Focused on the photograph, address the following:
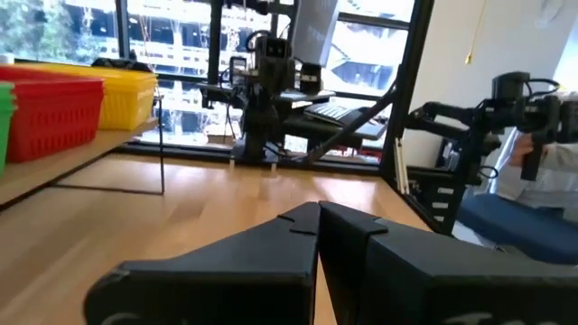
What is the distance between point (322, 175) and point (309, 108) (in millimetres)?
497

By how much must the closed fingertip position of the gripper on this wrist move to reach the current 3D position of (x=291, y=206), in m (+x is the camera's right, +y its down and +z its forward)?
(-0.010, 0.063, 0.480)

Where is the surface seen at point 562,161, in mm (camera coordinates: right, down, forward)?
(1351, -23, 1443)

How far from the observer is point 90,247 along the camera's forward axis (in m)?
0.393

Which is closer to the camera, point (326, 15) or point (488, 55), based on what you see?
point (326, 15)

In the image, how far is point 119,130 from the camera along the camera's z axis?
41.9 cm

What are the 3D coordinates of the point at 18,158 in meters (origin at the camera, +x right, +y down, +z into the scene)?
(-0.253, -0.007, 0.268)

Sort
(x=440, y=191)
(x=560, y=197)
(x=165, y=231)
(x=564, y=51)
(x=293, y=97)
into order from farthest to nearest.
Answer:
(x=564, y=51) → (x=560, y=197) → (x=440, y=191) → (x=293, y=97) → (x=165, y=231)

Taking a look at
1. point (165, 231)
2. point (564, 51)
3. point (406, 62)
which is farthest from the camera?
point (564, 51)

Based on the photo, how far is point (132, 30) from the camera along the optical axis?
293.9 centimetres

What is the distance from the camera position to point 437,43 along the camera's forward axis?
2836 millimetres

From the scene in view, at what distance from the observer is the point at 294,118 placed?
1.183 m

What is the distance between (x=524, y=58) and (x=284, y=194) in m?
3.377

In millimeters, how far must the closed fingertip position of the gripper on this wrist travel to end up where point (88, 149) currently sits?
329

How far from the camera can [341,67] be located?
3.226 m

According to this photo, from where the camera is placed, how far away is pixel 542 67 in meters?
2.858

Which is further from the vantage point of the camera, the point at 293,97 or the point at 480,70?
the point at 480,70

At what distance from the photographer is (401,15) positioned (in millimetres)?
3075

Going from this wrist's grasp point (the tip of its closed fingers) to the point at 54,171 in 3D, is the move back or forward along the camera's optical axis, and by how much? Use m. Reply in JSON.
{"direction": "forward", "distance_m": 0.164}

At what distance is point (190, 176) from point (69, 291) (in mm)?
381

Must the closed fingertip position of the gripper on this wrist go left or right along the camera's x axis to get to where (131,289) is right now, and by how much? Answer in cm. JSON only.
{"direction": "left", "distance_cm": 3.0}

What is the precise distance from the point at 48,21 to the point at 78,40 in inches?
12.00

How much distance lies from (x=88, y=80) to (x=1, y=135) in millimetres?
123

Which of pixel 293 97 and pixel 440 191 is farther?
pixel 440 191

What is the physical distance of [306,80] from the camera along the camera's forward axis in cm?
62.3

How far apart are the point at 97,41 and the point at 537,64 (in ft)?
14.427

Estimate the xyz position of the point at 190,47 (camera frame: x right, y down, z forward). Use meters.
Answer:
(-1.035, -1.209, 2.972)
